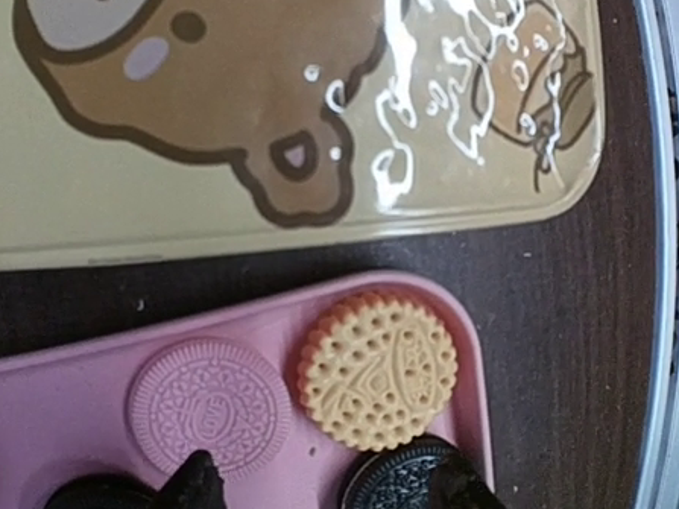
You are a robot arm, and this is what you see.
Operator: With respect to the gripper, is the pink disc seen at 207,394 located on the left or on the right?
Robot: Left.
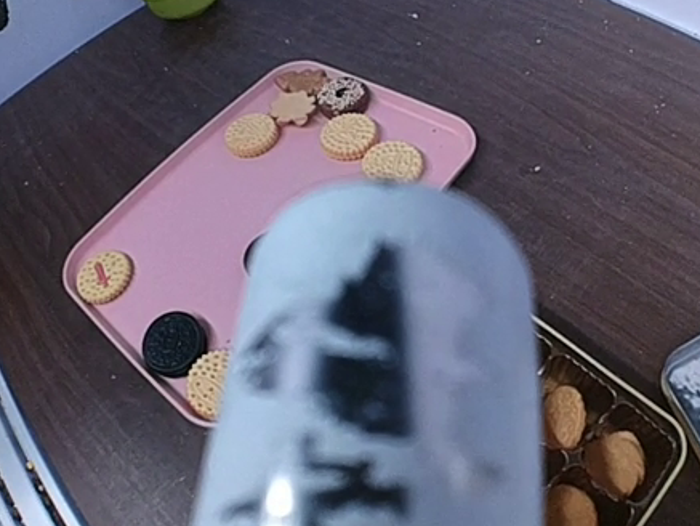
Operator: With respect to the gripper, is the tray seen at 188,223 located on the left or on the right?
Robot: Left.
